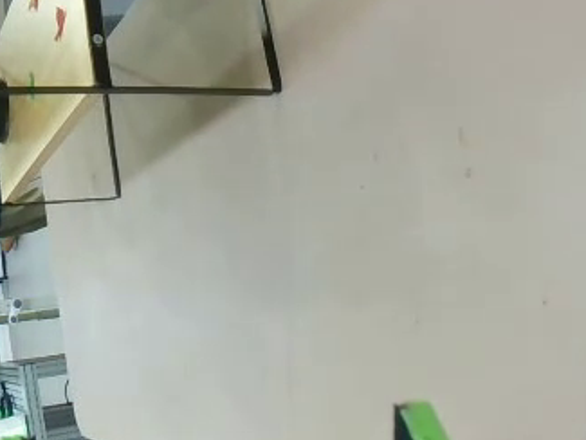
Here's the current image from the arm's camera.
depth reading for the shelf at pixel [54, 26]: 20in
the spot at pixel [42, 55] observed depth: 21in
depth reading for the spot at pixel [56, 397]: 109in
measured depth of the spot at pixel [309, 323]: 21in
